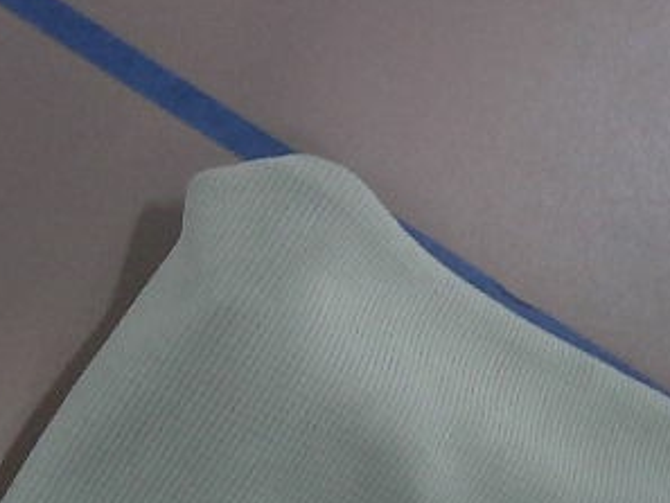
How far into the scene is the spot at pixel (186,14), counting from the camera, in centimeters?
Roughly 28.7 cm from the viewpoint.
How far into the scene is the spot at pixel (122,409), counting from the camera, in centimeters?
Roughly 25.6 cm from the viewpoint.
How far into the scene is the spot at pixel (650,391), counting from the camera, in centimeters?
Roughly 29.6 cm from the viewpoint.
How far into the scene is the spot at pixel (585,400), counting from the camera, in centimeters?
Roughly 29.0 cm from the viewpoint.
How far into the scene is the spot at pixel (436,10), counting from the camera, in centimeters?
Roughly 30.6 cm from the viewpoint.
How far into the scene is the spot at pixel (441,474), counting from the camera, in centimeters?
Roughly 27.5 cm from the viewpoint.
